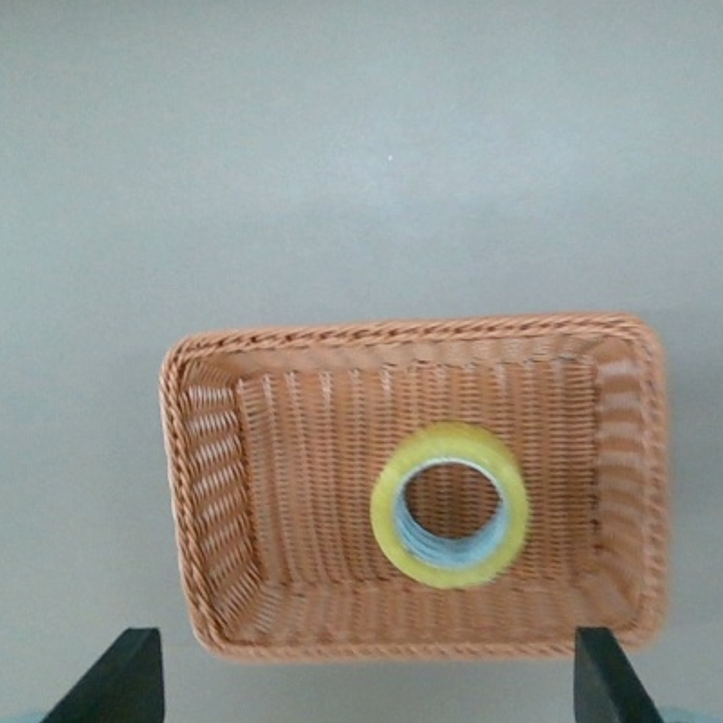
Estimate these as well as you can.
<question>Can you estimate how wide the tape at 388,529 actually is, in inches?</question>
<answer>4.5 in</answer>
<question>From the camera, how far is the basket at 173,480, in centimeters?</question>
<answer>49.1 cm</answer>
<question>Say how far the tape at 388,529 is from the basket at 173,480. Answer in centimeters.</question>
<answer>15.5 cm</answer>
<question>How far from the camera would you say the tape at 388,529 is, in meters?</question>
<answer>0.496 m</answer>
